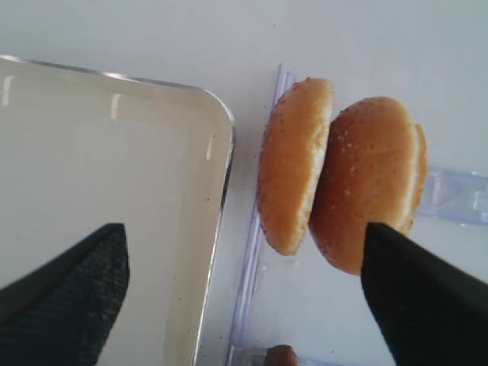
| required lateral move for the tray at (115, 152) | left |
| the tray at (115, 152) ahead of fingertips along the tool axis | 135 millimetres |
